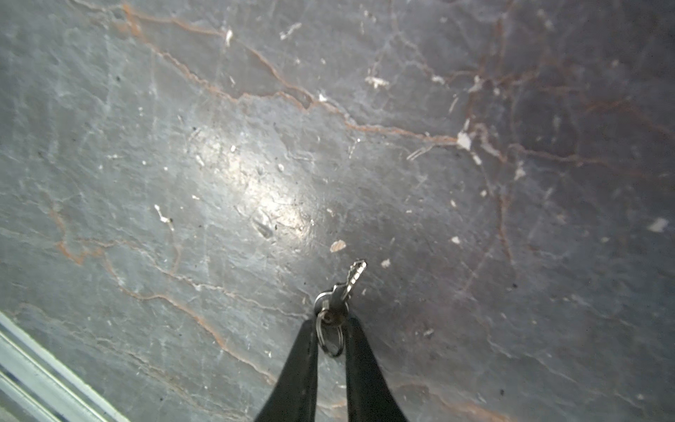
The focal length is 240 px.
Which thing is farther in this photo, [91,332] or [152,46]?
[91,332]

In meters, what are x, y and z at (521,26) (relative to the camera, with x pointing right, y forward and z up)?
(0.054, 0.067, 0.047)

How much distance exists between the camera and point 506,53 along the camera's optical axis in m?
0.069

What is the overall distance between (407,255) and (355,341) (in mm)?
33

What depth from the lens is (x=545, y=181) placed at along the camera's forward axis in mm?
75

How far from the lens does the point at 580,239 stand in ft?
0.254

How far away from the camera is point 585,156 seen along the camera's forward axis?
2.83 inches

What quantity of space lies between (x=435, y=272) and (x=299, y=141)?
6.7 cm

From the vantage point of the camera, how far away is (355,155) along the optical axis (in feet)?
0.269

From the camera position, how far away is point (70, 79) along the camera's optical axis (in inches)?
3.61

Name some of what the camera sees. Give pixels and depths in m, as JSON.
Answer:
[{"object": "small silver key", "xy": [343, 292], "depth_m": 0.095}]

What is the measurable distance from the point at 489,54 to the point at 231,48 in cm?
8.2

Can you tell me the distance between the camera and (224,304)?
10.5 centimetres

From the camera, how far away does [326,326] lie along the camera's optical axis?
99 mm

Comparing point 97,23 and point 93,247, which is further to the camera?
point 93,247

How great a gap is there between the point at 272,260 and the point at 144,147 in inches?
2.59

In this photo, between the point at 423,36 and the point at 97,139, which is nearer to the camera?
the point at 423,36

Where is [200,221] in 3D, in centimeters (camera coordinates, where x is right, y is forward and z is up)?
(-5.4, 9.7, -0.8)
